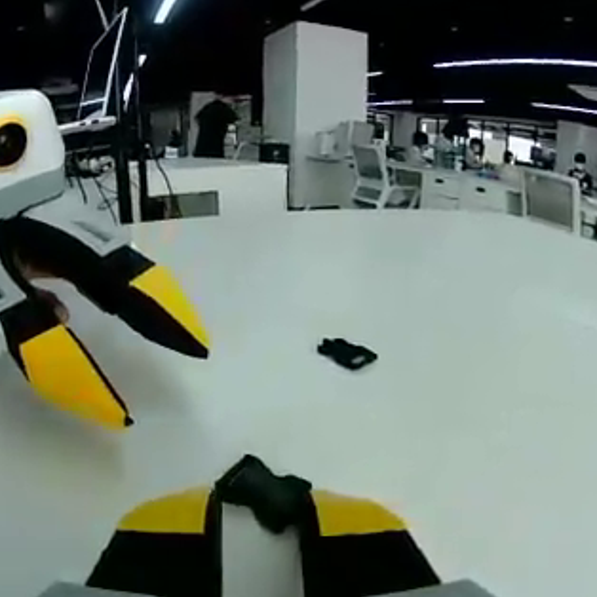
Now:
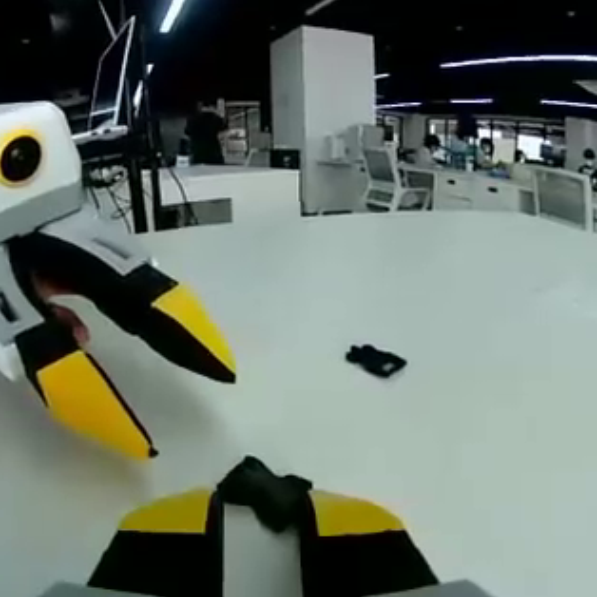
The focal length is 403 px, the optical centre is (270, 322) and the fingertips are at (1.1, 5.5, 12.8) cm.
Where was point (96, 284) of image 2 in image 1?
[76, 266]
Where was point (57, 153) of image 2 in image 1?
[43, 140]
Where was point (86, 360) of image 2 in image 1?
[67, 334]
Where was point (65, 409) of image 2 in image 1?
[46, 383]
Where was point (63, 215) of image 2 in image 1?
[47, 200]
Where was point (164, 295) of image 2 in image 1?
[141, 275]
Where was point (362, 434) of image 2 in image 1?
[335, 423]
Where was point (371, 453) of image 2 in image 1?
[343, 442]
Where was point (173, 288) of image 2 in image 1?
[151, 268]
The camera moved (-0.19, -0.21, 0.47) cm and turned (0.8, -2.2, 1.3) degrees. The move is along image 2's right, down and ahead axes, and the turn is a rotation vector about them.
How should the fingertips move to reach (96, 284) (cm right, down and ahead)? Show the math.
Match in image 1: (76, 266)
Lens distortion: too large to triangulate
Estimated depth ≈ 18.2 cm
Right of the camera ≈ -8.5 cm
Down from the camera ≈ -1.8 cm
From the fingertips = (right, down, depth) − fingertips = (-8.5, -1.8, 18.2) − (1.1, 5.5, 12.8) = (-9.6, -7.3, 5.4) cm
Between the fingers? no
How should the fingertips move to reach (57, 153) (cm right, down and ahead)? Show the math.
Match in image 1: (43, 140)
Lens distortion: too large to triangulate
Estimated depth ≈ 16.6 cm
Right of the camera ≈ -10.5 cm
Down from the camera ≈ -8.4 cm
From the fingertips = (right, down, depth) − fingertips = (-10.5, -8.4, 16.6) − (1.1, 5.5, 12.8) = (-11.6, -13.9, 3.8) cm
Between the fingers? no
